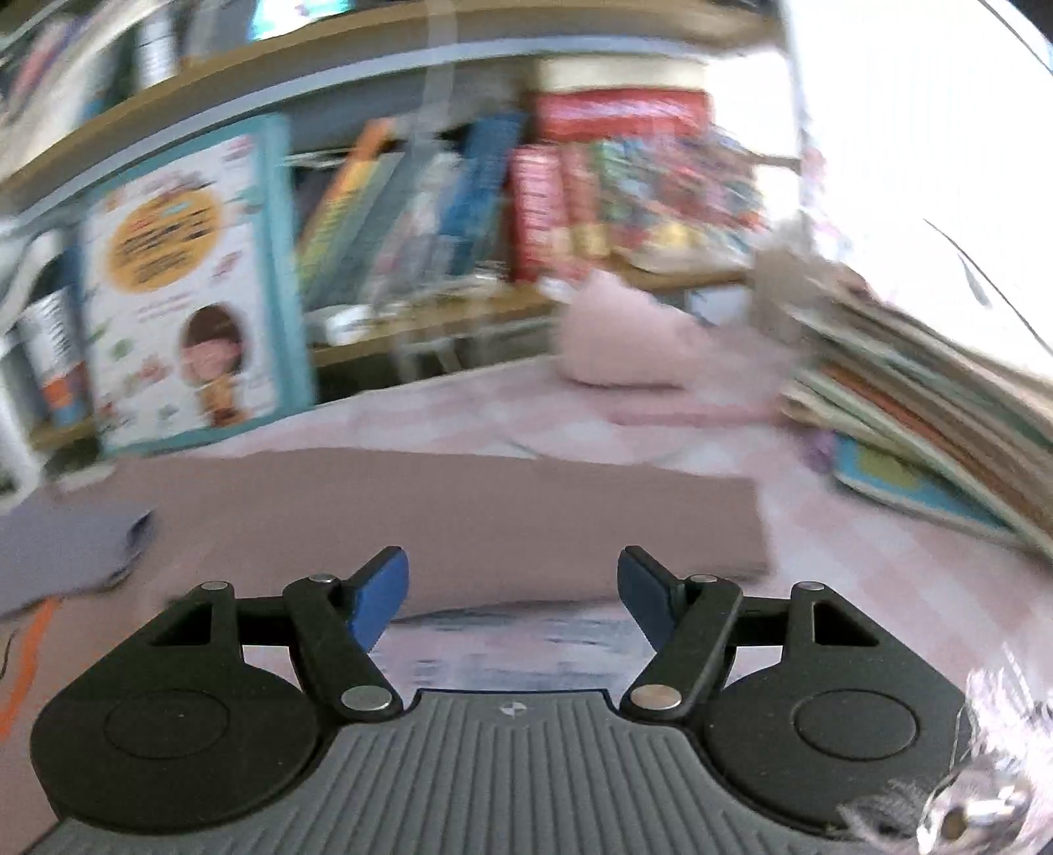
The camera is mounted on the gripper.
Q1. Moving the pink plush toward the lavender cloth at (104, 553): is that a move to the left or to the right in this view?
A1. left

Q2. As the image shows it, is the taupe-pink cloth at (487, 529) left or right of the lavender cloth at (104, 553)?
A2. right

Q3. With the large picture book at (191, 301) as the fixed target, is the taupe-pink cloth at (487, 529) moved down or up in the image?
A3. up

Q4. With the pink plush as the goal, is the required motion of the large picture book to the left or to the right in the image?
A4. right

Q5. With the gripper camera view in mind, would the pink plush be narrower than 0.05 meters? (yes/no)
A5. no

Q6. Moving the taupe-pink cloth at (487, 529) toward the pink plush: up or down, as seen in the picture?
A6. up

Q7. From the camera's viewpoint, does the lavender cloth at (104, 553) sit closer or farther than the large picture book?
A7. closer

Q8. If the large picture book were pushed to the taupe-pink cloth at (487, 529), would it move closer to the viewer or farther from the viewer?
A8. closer

